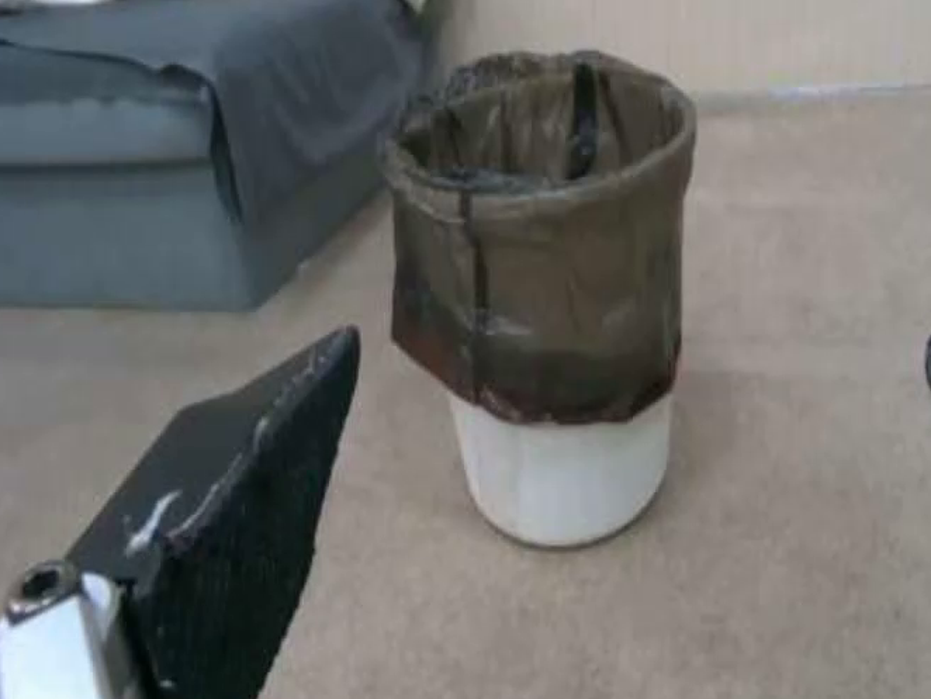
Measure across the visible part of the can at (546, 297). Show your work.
Physical size ≈ 23.1 cm
Endpoints: (393, 288), (682, 306)
Size in pixels = √((682 - 393)² + (306 - 288)²) = 290 px
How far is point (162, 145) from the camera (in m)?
0.842
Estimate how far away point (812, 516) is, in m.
0.579
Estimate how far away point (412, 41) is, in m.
1.268
